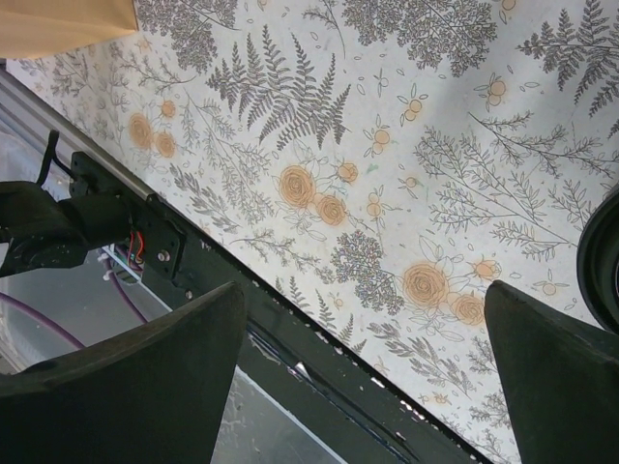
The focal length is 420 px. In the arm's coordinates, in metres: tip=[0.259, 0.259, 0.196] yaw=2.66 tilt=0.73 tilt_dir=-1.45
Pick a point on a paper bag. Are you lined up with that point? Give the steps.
Paper bag: pixel (2, 28)
Spot straight below the gripper: (484, 195)
Error right in the image ~ -0.415 m
Error up in the image ~ 0.134 m
Image right, in the arm's axes = (cos(yaw), sin(yaw)) = (cos(2.66), sin(2.66)) = (-0.886, 0.463)
Image up, in the arm's axes = (-sin(yaw), cos(yaw)) = (-0.463, -0.886)
Move = error right * image right + error up * image up = -0.415 * (-0.886, 0.463) + 0.134 * (-0.463, -0.886) = (0.306, -0.311) m
Target = tip + move = (0.259, 0.259) + (0.306, -0.311) = (0.565, -0.052) m
Length of the move = sqrt(0.306**2 + (-0.311)**2) = 0.436 m
Lined up (within 0.02 m)? 0.436 >= 0.02, so no
